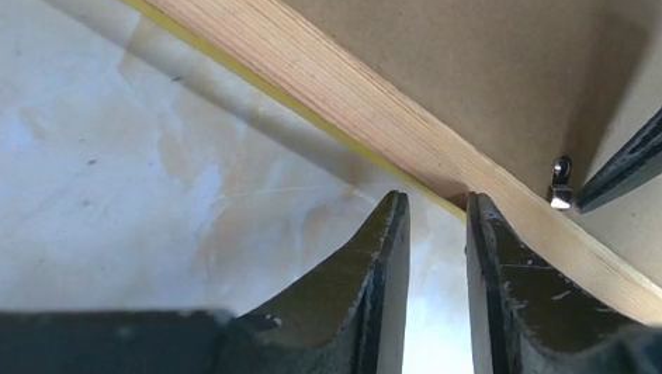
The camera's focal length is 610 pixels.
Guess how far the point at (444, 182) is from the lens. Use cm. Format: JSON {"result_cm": 14.5}
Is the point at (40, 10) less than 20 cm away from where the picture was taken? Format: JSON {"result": true}
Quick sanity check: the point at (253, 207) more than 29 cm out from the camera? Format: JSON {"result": false}
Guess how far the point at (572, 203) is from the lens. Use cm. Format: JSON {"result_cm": 17.4}
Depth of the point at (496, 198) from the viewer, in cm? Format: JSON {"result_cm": 15.4}
